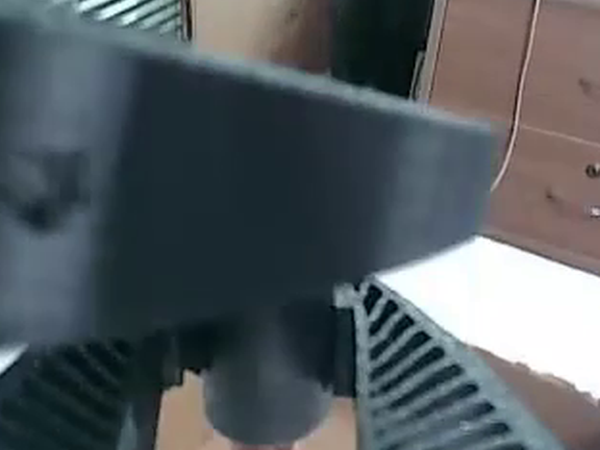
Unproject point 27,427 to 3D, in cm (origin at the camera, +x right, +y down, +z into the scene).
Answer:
(-2.9, 2.2, 9.6)

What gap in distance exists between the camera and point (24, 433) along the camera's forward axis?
0.095 meters

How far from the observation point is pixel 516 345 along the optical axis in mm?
414

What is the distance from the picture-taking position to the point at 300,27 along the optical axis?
141.6 centimetres

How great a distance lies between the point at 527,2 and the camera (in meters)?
1.090

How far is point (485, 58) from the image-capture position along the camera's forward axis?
3.785 feet

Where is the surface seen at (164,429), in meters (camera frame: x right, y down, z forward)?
(-0.050, 0.075, 0.326)

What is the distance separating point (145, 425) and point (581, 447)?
0.875 feet

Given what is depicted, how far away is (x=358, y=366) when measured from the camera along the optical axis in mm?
108

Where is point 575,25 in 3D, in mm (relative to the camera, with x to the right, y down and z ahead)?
(348, -251, 1080)

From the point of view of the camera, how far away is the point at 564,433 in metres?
0.338

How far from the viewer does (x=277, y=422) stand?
131 millimetres

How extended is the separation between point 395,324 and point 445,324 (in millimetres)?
313

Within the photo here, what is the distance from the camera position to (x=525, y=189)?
1.230 meters

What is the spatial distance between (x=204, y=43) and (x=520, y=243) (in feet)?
1.771
